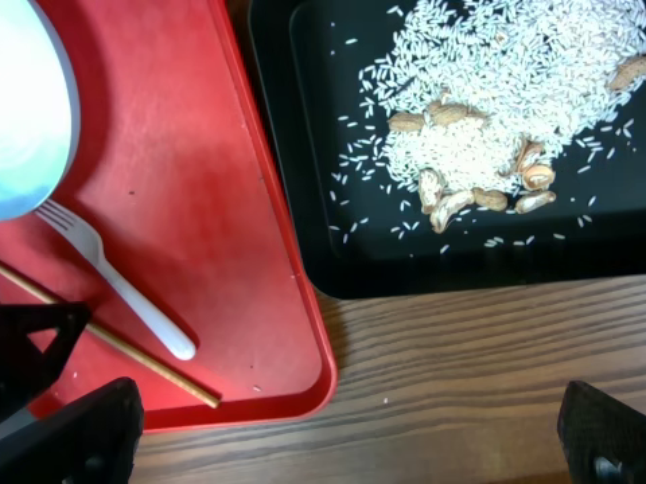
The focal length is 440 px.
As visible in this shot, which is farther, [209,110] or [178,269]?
[178,269]

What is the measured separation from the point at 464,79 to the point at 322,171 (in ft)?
0.34

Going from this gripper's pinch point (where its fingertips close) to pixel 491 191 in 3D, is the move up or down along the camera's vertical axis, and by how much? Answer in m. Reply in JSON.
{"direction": "up", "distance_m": 0.066}

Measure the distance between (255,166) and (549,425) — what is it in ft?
0.93

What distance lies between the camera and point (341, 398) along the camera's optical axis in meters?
0.35

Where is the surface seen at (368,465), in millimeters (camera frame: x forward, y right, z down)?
(365, 39, 189)

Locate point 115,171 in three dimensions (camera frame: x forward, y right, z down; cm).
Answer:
(32.1, -14.8, -5.1)

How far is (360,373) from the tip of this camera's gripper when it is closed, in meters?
0.25

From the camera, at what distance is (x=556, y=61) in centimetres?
23.2

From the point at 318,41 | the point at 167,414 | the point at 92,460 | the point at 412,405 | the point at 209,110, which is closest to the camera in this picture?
the point at 92,460

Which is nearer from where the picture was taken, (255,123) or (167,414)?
(255,123)

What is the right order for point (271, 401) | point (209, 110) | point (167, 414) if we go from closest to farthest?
point (209, 110) → point (271, 401) → point (167, 414)

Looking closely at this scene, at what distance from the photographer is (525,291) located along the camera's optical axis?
0.928 feet

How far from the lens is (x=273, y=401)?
360 millimetres

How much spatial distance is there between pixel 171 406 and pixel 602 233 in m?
0.36

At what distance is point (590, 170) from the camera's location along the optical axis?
248mm

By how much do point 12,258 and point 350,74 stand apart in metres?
0.31

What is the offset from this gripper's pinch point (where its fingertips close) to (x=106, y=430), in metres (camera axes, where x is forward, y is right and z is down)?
(-0.010, -0.046, 0.001)

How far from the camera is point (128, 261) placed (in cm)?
34.7

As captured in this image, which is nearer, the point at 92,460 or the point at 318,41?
the point at 92,460

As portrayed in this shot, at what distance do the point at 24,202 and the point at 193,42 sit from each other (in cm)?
18.1

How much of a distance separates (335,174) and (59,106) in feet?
0.65

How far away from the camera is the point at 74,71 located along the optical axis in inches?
11.88

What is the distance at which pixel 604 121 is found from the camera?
0.24 m

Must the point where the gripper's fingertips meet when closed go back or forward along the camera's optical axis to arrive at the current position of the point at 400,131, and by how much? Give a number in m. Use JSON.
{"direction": "forward", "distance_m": 0.170}

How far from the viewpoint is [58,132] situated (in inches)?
12.50

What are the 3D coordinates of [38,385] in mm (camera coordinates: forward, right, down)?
(280, -176, 89)
